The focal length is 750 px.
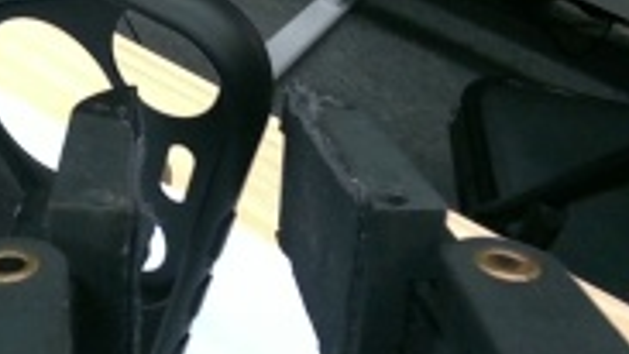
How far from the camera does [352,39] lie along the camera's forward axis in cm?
164.8

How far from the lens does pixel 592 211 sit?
0.666 metres

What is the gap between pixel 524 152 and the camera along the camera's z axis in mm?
788

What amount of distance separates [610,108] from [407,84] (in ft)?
2.354

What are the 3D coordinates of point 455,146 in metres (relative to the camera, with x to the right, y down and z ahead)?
(0.141, -0.035, 0.831)

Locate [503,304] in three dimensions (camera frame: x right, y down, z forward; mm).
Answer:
(16, 11, 71)

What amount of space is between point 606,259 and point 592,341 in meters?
0.594

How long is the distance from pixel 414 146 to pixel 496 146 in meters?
0.669

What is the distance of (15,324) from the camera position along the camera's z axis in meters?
0.060

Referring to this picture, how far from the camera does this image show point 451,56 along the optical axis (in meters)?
1.709

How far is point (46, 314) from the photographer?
0.202 ft

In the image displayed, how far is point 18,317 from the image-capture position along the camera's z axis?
61 millimetres

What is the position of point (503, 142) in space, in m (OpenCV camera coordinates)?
(0.179, -0.036, 0.790)

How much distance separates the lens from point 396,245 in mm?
79

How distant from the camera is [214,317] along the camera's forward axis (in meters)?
0.260
